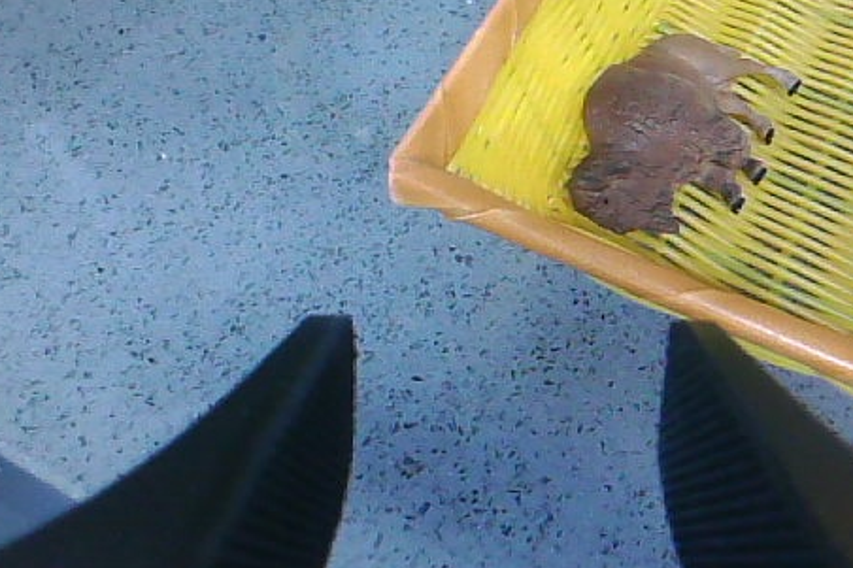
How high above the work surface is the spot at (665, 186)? about 0.033 m
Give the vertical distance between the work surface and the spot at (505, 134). about 0.058 m
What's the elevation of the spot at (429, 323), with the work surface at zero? about 0.000 m
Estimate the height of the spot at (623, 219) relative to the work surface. about 0.030 m
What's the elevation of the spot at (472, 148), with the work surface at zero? about 0.068 m
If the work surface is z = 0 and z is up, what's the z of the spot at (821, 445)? about 0.193 m
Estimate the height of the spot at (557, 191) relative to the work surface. about 0.027 m
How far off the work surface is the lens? about 0.278 m
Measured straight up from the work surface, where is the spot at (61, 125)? about 0.000 m
